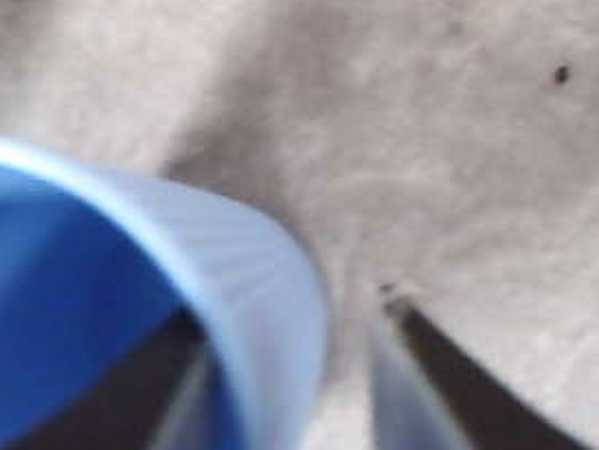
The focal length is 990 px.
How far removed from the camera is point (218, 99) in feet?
0.727

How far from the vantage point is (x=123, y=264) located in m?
0.233

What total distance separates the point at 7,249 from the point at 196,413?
0.343 feet

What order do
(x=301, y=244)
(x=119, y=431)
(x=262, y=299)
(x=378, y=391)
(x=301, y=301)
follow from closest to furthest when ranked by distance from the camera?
(x=119, y=431) → (x=378, y=391) → (x=262, y=299) → (x=301, y=301) → (x=301, y=244)

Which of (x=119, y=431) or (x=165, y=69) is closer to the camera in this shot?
(x=119, y=431)

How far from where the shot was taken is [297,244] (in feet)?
0.722

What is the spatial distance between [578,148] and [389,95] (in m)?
0.041

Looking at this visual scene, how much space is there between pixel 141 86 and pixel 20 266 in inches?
1.93

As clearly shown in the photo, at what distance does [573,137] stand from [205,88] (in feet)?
0.267

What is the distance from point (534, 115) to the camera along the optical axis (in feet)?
0.674

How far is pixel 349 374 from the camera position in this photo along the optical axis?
0.724 feet

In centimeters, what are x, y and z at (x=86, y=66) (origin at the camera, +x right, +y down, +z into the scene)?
(-5.0, -3.7, 22.9)

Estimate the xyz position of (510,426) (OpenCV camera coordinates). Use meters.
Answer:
(0.020, 0.019, 0.096)

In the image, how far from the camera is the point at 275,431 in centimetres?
12.9

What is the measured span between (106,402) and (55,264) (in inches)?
4.97

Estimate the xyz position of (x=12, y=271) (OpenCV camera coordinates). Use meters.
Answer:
(-0.059, 0.009, 0.205)

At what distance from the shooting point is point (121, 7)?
0.738 feet

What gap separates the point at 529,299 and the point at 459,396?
11.2 cm

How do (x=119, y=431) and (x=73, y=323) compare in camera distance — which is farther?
(x=73, y=323)

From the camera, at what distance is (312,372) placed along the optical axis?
197 mm

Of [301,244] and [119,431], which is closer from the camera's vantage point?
[119,431]

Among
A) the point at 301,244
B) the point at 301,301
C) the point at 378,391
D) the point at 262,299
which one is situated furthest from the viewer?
the point at 301,244

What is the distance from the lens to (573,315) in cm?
20.8
